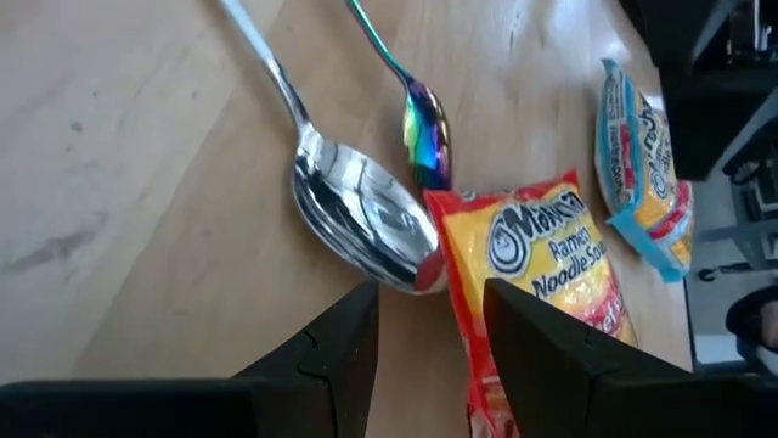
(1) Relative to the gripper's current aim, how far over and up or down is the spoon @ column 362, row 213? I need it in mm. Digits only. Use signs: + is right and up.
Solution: -19, 18
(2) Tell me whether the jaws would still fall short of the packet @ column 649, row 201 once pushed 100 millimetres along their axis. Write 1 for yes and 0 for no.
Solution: 1
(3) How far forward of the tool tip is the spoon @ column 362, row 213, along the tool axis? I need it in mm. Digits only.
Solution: 15
